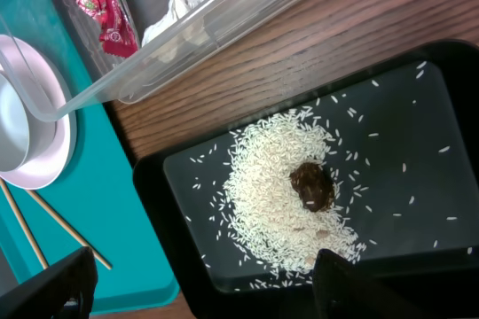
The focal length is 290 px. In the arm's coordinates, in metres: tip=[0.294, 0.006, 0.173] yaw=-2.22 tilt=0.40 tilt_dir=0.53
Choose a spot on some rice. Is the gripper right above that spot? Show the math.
Rice: at (275, 225)
Where the gripper would land: (276, 146)
Gap right in the picture ~ 0.004 m
Gap up in the picture ~ -0.076 m
Picture right, in the arm's axes = (cos(yaw), sin(yaw)) = (cos(-2.22), sin(-2.22)) = (-0.605, -0.797)
Picture up, in the arm's axes = (-sin(yaw), cos(yaw)) = (0.797, -0.605)
Move = gap right * picture right + gap up * picture up = 0.004 * (-0.605, -0.797) + (-0.076) * (0.797, -0.605) = (-0.063, 0.043) m
Target = tip + move = (0.294, 0.006) + (-0.063, 0.043) = (0.231, 0.049) m
Distance to move = sqrt((-0.063)**2 + 0.043**2) = 0.076 m
Lined up (within 0.02 m)? 0.076 >= 0.02, so no
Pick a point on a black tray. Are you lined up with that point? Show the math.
Black tray: at (425, 270)
Where the gripper would land: (276, 146)
Gap right in the picture ~ 0.127 m
Gap up in the picture ~ -0.092 m
Picture right, in the arm's axes = (cos(yaw), sin(yaw)) = (cos(-2.22), sin(-2.22)) = (-0.605, -0.797)
Picture up, in the arm's axes = (-sin(yaw), cos(yaw)) = (0.797, -0.605)
Move = gap right * picture right + gap up * picture up = 0.127 * (-0.605, -0.797) + (-0.092) * (0.797, -0.605) = (-0.150, -0.046) m
Target = tip + move = (0.294, 0.006) + (-0.150, -0.046) = (0.144, -0.040) m
Distance to move = sqrt((-0.150)**2 + (-0.046)**2) = 0.157 m
Lined up (within 0.02 m)? 0.157 >= 0.02, so no
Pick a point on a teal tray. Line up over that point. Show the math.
Teal tray: at (92, 196)
Where the gripper would land: (276, 146)
Gap right in the picture ~ -0.219 m
Gap up in the picture ~ -0.084 m
Picture right, in the arm's axes = (cos(yaw), sin(yaw)) = (cos(-2.22), sin(-2.22)) = (-0.605, -0.797)
Picture up, in the arm's axes = (-sin(yaw), cos(yaw)) = (0.797, -0.605)
Move = gap right * picture right + gap up * picture up = -0.219 * (-0.605, -0.797) + (-0.084) * (0.797, -0.605) = (0.066, 0.225) m
Target = tip + move = (0.294, 0.006) + (0.066, 0.225) = (0.360, 0.231) m
Distance to move = sqrt(0.066**2 + 0.225**2) = 0.234 m
Lined up to begin with (within 0.02 m)? 0.234 >= 0.02, so no
